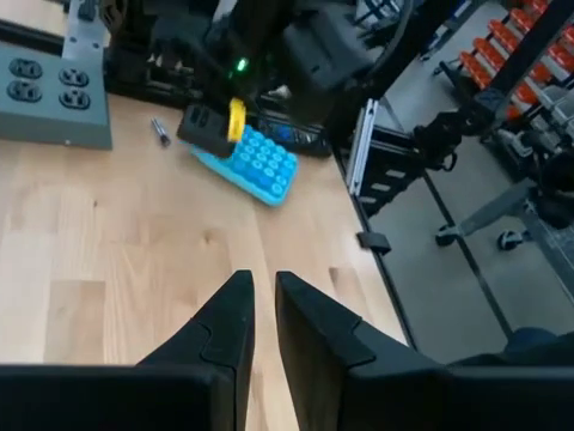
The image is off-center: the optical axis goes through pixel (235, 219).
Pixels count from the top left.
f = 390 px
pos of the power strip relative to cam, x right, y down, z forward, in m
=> [-0.230, -0.133, 0.413]
